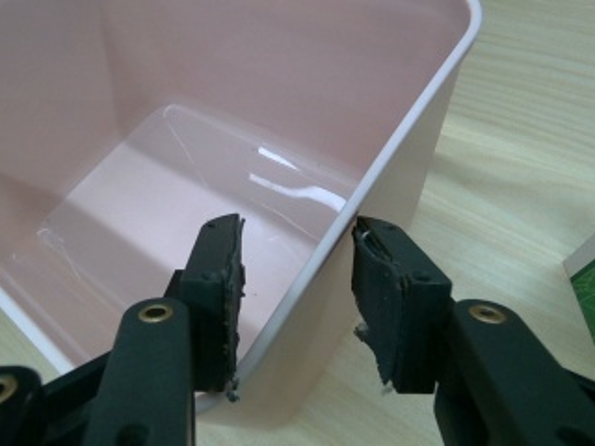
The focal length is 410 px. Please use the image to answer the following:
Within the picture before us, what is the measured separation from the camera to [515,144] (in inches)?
10.00

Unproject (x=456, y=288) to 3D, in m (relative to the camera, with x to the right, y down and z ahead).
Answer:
(0.080, 0.034, 0.213)

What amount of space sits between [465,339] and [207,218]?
0.203m

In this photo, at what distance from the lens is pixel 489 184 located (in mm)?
242

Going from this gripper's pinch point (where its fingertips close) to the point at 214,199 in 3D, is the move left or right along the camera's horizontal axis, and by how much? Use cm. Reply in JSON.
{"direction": "left", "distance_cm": 5.2}

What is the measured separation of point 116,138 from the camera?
0.283 meters

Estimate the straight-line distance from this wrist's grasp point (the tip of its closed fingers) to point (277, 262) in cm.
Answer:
11.8

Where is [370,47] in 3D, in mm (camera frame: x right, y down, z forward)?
(31, -75, 174)

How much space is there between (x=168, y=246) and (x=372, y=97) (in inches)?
5.67

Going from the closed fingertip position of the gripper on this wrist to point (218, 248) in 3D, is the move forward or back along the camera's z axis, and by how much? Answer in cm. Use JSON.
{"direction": "back", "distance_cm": 3.1}

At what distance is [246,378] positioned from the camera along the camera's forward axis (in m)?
0.075

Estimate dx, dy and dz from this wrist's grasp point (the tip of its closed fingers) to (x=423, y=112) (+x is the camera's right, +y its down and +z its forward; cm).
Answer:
(3.0, -3.2, -1.6)

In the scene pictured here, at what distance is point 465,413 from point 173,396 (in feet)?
0.153

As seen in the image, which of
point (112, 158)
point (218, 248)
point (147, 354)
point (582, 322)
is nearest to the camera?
point (147, 354)

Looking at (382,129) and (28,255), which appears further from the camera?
(28,255)

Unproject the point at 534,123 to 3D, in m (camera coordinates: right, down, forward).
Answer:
(0.145, -0.061, 0.260)

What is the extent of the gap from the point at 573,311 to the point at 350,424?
119 millimetres

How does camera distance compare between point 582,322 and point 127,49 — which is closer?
point 582,322

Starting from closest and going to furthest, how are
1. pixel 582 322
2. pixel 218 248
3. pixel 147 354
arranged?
pixel 147 354, pixel 218 248, pixel 582 322

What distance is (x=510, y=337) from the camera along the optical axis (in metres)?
0.065

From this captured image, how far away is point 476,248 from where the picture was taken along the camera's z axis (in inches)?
8.78

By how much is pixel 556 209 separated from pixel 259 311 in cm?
17.0

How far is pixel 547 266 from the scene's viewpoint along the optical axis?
215 millimetres

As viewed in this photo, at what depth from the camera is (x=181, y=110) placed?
30.1 cm

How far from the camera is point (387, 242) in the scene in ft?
0.274

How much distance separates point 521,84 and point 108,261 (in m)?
0.290

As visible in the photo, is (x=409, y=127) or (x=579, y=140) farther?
(x=579, y=140)
